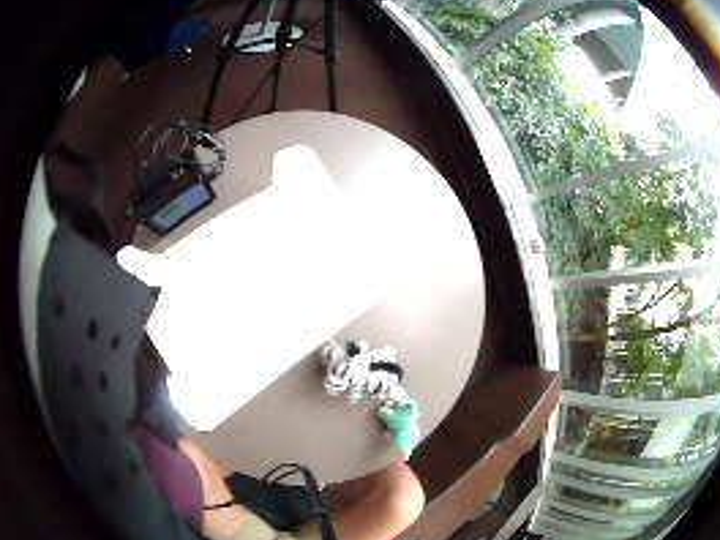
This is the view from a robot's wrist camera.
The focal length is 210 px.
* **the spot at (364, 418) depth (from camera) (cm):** 41.3
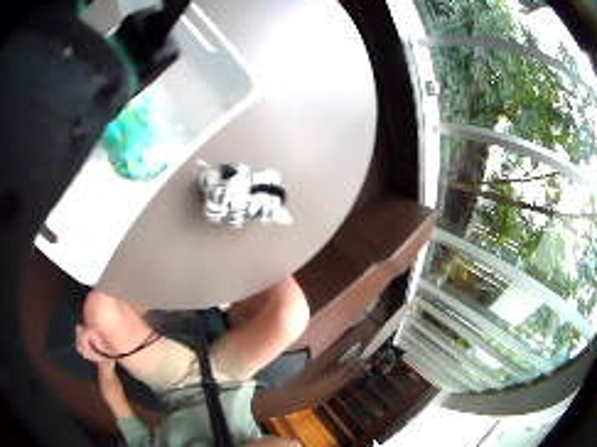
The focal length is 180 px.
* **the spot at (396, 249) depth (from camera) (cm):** 102.6
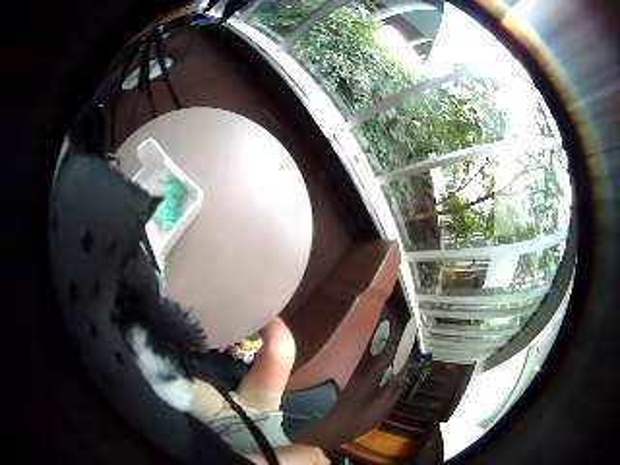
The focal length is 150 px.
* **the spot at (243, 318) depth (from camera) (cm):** 44.3
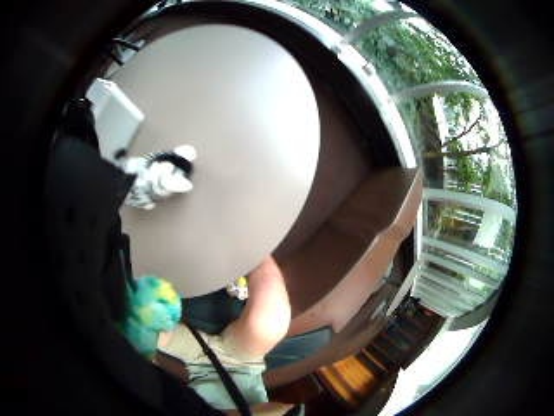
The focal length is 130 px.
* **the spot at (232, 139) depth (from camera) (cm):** 26.3
